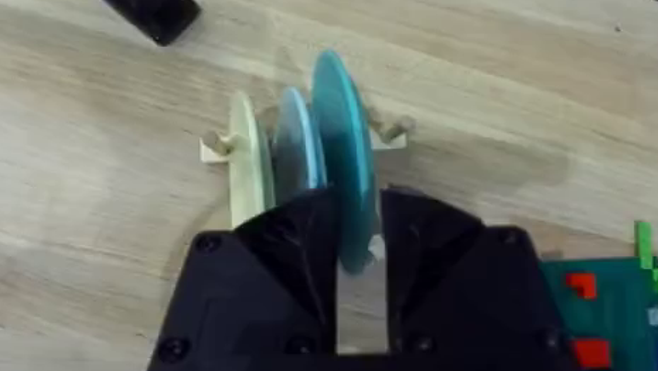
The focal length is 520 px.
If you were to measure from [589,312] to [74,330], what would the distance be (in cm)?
32.6

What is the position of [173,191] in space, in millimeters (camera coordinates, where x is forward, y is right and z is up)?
(325, -95, -4)

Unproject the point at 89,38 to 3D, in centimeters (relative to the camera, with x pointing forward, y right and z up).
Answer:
(32.4, -14.7, 9.1)

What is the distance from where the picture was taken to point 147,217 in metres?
0.323

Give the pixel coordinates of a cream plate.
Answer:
(245, 179)

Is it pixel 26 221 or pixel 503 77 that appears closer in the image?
pixel 26 221

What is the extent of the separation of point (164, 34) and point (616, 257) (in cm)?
33.3

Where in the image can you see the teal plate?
(340,142)

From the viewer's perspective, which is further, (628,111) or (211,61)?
(628,111)

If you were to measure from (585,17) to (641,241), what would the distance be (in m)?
0.164

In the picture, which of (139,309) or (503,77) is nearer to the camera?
(139,309)

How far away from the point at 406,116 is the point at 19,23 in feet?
0.807

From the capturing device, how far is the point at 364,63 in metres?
0.341

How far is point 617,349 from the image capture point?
0.343 meters

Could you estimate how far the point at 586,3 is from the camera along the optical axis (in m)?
0.359

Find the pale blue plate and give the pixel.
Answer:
(295, 149)

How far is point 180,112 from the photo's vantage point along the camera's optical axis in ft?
1.074

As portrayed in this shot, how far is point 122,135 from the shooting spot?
0.323 m

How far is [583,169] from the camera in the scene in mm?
353

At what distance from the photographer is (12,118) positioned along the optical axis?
1.042 ft
